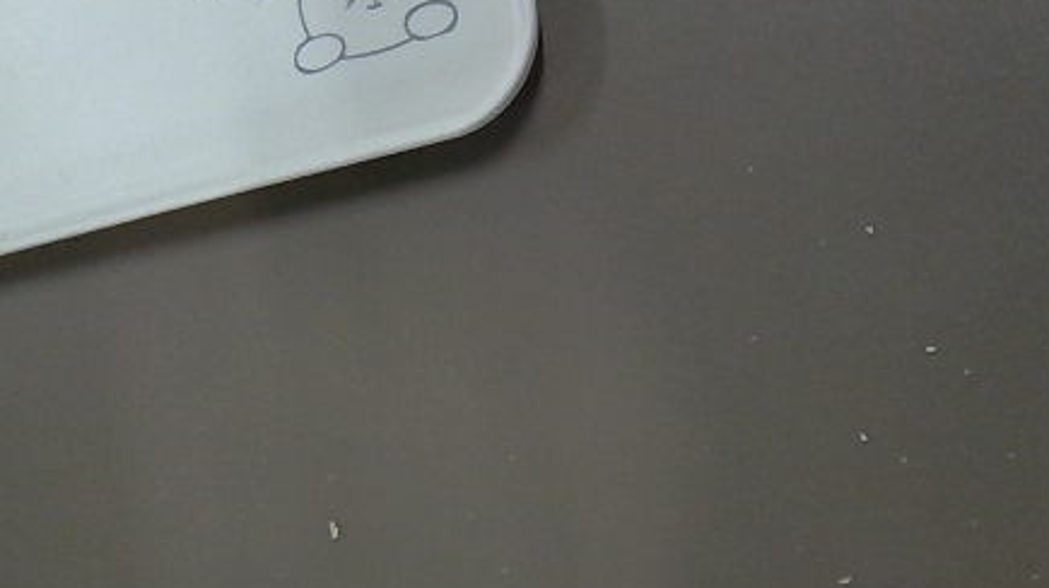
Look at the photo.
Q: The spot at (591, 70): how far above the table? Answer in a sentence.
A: Relative to the table, the height of the spot at (591, 70) is 0 millimetres.
